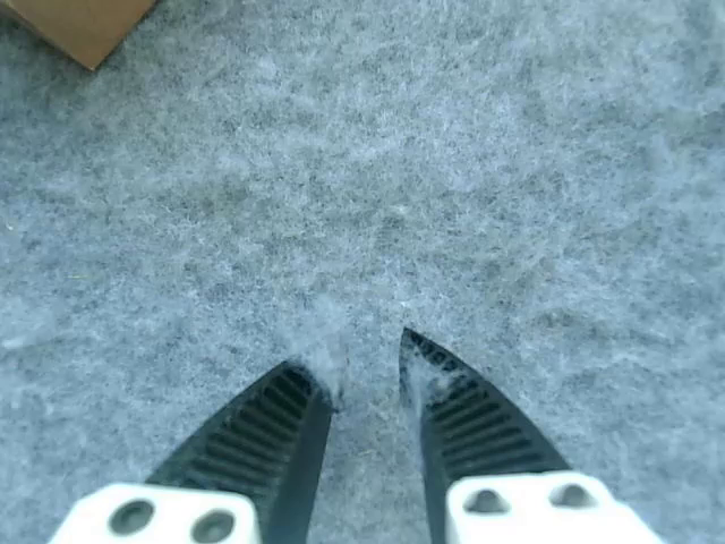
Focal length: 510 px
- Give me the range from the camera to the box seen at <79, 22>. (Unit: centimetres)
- Its depth is about 13.0 centimeters.
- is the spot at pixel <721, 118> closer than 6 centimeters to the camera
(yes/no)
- no
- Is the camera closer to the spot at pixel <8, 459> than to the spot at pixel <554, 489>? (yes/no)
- no
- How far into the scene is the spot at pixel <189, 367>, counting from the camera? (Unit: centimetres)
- Close to 13.8 centimeters.
